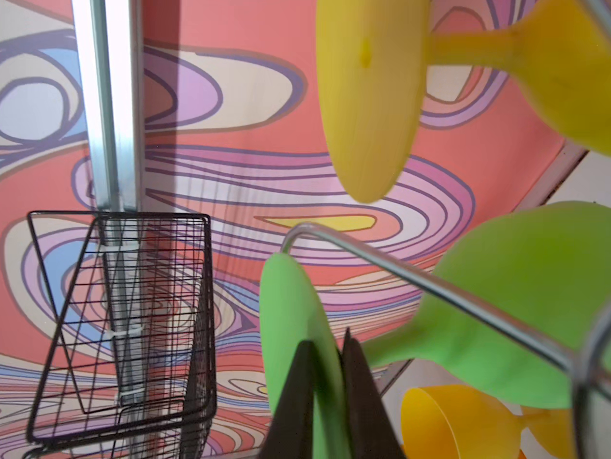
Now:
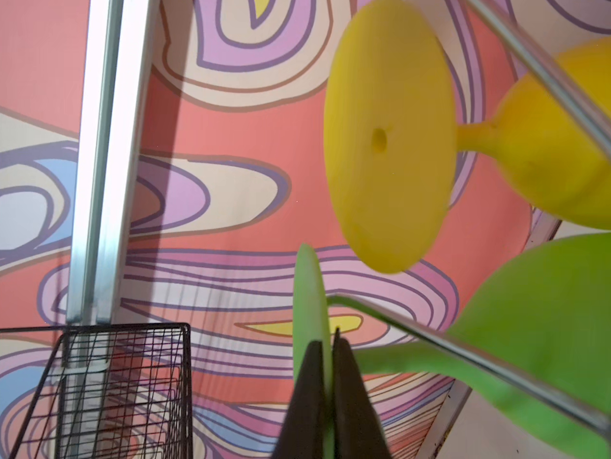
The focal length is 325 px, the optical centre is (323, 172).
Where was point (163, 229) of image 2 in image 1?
[178, 126]
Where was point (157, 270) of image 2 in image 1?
[177, 165]
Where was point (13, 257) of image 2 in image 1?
[42, 147]
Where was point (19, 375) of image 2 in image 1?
[68, 248]
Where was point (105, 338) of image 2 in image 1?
[133, 223]
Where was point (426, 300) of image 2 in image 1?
[441, 207]
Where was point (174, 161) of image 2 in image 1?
[182, 54]
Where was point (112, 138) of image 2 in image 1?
[109, 25]
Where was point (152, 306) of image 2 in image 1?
[177, 197]
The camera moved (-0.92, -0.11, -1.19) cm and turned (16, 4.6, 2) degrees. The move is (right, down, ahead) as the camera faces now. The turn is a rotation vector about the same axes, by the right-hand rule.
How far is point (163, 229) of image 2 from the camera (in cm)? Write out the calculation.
Match in image 1: (178, 126)
Lens distortion: small
Without the rotation = (178, 126) rotated by (-16, -4.6, -2) degrees = (145, 223)
Parallax in x = 145 − 163 = -18 px
Pixels from centre = 145 − 323 = -178 px
Depth = (focal length × move right − pixels from centre × move ahead) / parallax = (325 × (-0.92) − (-178) × (-1.19)) / (-18) = (-299 − 211.82) / (-18) = -510.82 / (-18) = 28.4 cm
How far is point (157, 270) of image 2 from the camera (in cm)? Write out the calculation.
Match in image 1: (177, 165)
Lens distortion: small, but non-square pixels can throw off triangulation
Estimated depth ≈ 30.1 cm
